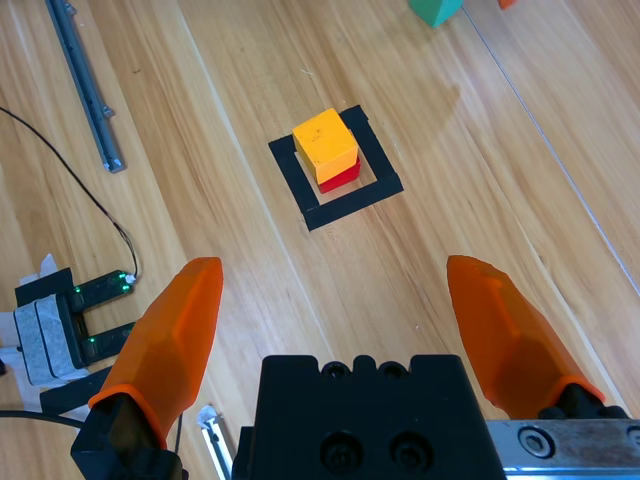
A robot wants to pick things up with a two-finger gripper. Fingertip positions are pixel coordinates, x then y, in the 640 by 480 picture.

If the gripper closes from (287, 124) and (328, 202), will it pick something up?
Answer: Yes

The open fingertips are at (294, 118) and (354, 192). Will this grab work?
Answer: Yes

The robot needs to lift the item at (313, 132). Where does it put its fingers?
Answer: [[310, 114], [348, 190]]

